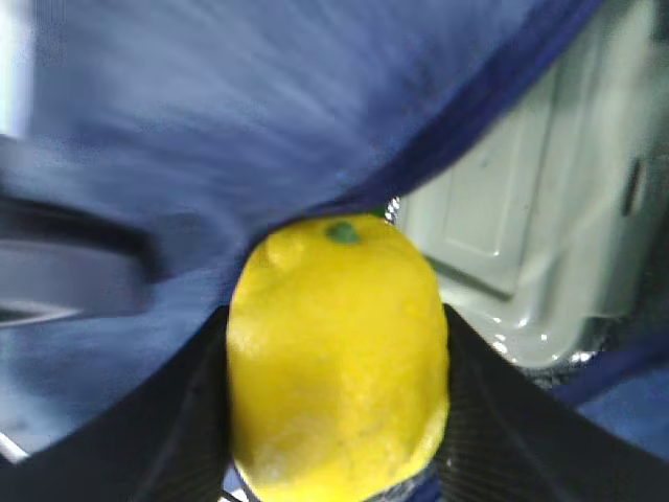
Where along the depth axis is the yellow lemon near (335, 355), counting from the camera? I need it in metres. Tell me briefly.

0.094 m, roughly.

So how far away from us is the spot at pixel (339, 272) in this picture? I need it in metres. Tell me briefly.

I'd estimate 0.100 m.

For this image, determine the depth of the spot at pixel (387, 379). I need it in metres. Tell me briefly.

I'd say 0.095 m.

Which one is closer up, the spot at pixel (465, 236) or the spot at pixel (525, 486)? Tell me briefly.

The spot at pixel (525, 486), it seems.

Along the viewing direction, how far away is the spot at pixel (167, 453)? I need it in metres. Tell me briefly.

I'd say 0.069 m.

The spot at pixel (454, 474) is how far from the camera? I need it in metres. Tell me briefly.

0.099 m from the camera.

